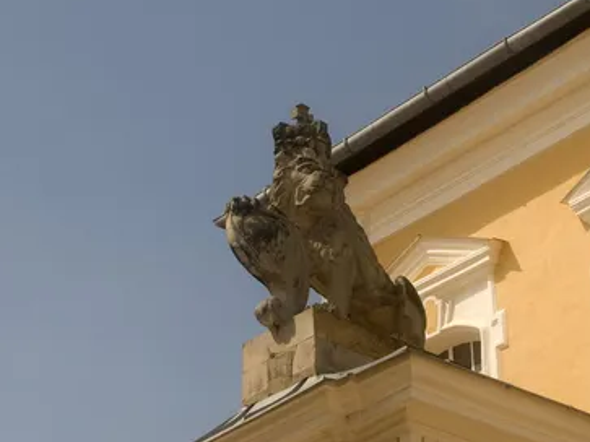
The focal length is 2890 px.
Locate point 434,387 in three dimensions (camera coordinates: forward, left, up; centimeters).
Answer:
(1256, -61, -72)

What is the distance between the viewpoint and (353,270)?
14.8 meters

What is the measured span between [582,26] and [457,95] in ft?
5.85

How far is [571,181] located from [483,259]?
1176 millimetres

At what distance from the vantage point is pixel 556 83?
2507 centimetres

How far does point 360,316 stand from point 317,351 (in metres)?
0.84

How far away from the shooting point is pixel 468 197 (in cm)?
2605

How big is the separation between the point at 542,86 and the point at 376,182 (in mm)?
2626

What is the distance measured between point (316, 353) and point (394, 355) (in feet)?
4.49

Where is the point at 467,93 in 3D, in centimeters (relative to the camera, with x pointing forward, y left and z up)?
(2600, -155, 115)

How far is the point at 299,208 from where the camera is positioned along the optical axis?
15.1 metres

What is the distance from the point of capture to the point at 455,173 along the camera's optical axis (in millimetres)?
26326

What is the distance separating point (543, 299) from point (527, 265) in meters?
0.55

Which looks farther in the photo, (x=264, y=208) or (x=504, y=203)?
(x=504, y=203)

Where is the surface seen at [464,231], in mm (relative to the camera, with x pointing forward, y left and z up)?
(25902, -1516, -95)

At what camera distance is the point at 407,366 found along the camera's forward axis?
12.5 metres

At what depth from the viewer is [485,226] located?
83.7 ft

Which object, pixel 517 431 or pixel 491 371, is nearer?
pixel 517 431

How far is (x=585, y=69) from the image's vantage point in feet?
81.2

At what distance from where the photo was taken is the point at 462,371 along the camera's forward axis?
41.3ft

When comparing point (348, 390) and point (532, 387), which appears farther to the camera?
point (532, 387)
